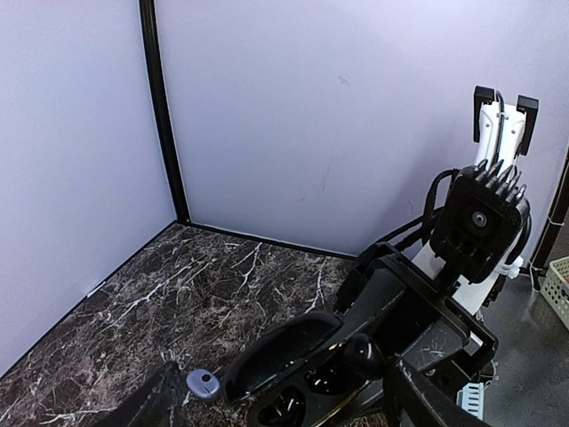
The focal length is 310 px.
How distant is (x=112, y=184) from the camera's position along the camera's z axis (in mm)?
691

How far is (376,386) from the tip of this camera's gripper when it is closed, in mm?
44

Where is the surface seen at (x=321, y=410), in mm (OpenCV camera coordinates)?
(16, 72, 95)

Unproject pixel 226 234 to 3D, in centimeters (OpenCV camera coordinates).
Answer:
(-13.8, 5.4, 81.9)

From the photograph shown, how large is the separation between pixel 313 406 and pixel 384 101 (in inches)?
23.08

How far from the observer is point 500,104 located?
298mm

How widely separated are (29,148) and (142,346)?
1.502 ft

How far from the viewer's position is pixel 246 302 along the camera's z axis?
1.968ft

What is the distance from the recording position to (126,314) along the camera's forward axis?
22.59 inches

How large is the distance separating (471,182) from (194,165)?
0.829m

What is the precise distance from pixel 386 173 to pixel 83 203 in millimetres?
695

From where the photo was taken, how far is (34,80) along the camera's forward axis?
0.438 metres

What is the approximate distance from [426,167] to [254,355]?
599 millimetres

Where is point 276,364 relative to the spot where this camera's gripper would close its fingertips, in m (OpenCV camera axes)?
(-0.003, 0.000, 0.008)

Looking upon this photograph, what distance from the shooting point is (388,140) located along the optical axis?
595mm

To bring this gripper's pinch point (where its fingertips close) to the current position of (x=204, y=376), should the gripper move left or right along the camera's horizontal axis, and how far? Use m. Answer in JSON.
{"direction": "left", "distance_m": 0.118}

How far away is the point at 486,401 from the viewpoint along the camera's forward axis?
0.340m

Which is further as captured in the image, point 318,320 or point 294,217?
point 294,217

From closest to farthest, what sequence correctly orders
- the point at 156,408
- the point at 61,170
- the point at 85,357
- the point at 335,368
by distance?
the point at 156,408, the point at 335,368, the point at 85,357, the point at 61,170

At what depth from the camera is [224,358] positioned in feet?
1.582

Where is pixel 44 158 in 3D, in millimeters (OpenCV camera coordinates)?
(-488, -117, 506)

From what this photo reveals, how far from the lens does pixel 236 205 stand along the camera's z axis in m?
0.864

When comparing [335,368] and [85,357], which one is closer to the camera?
[335,368]

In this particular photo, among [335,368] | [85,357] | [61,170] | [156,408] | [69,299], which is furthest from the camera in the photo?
[69,299]

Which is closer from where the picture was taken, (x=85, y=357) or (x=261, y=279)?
(x=85, y=357)

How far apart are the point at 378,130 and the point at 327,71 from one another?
16.0 centimetres

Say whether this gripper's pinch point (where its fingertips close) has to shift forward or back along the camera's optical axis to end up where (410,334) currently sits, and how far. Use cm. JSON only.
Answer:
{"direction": "forward", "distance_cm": 5.5}
